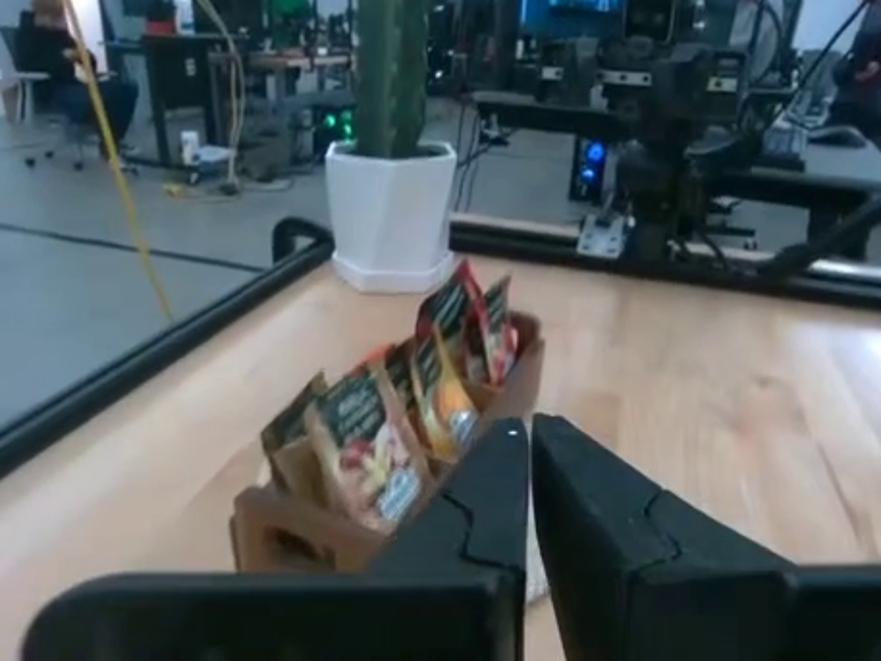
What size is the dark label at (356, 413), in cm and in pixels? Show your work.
Real size: about 3.1 cm
Endpoints: (341, 382), (371, 442)
Apparent size = sqrt((371 - 341)^2 + (442 - 382)^2) = 67 px
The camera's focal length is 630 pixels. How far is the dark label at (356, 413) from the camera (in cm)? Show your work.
Depth = focal length * real size / apparent size = 630 * 3.1 / 67 = 29.1 cm
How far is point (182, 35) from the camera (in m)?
4.046
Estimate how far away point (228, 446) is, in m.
0.402
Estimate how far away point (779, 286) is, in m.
0.698
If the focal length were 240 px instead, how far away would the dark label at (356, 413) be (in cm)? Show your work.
Depth = focal length * real size / apparent size = 240 * 3.1 / 67 = 11.1 cm
